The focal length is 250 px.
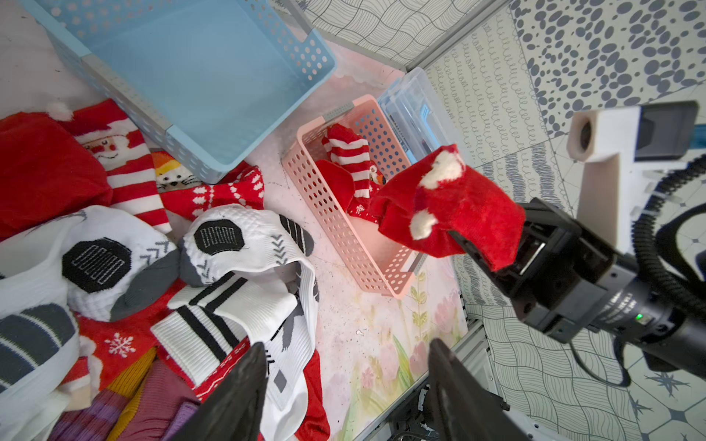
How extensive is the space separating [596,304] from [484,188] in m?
0.09

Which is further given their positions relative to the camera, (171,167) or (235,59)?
(235,59)

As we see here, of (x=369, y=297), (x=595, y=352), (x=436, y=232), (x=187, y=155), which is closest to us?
(x=436, y=232)

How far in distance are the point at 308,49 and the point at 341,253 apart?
0.33 meters

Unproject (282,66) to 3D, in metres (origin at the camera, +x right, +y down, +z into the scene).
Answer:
(-0.119, -0.251, 0.447)

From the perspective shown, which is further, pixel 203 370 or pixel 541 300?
pixel 203 370

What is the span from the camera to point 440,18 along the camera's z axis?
0.62 meters

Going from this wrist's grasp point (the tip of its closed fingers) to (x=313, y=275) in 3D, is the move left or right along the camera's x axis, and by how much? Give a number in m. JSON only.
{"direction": "left", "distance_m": 0.045}

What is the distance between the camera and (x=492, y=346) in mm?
690

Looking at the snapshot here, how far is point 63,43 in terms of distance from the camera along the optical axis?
208 millimetres

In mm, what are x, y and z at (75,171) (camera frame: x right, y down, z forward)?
(-253, -37, 230)

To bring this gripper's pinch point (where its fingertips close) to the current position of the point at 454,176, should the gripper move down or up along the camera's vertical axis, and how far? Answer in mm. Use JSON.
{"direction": "up", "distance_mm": 76}

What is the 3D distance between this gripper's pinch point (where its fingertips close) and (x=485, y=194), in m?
0.14

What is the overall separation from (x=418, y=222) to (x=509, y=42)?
0.66 meters

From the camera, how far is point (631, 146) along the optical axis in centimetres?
14.7

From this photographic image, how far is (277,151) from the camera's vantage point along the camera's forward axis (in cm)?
41.2

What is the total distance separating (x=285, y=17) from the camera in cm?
40.0

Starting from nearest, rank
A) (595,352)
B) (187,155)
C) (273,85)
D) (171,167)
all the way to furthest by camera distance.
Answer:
(187,155) → (171,167) → (273,85) → (595,352)

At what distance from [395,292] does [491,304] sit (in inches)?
17.00

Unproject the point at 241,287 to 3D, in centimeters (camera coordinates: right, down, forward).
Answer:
(-12.5, 8.0, 29.1)

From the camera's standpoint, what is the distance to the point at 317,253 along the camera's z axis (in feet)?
1.38

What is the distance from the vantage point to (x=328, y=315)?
407mm

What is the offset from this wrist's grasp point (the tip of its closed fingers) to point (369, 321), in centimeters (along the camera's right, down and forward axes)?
(4.0, 13.3, 36.2)

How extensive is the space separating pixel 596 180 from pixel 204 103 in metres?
0.43

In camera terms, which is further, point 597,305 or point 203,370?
point 203,370

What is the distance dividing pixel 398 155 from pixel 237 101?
11.79 inches

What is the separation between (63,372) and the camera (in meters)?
0.19
